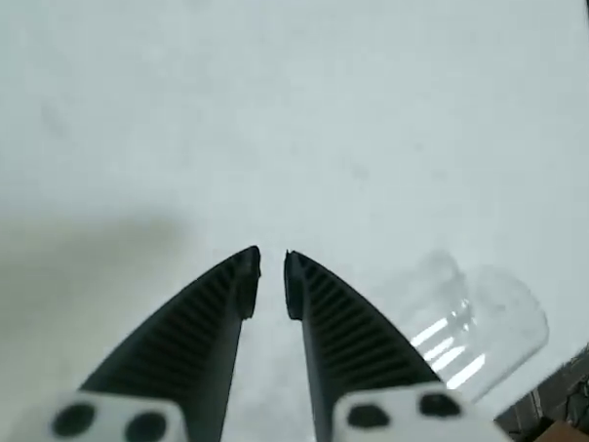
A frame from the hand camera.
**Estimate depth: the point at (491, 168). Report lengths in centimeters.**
Somewhere near 24.6 centimeters.

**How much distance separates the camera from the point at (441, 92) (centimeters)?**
Roughly 22.6 centimeters from the viewpoint.

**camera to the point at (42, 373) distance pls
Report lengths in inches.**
Its depth is about 6.4 inches.

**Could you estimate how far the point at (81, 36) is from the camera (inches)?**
Close to 6.3 inches.

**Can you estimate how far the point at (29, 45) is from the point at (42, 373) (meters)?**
I get 0.117 meters.

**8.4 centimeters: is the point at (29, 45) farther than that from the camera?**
yes

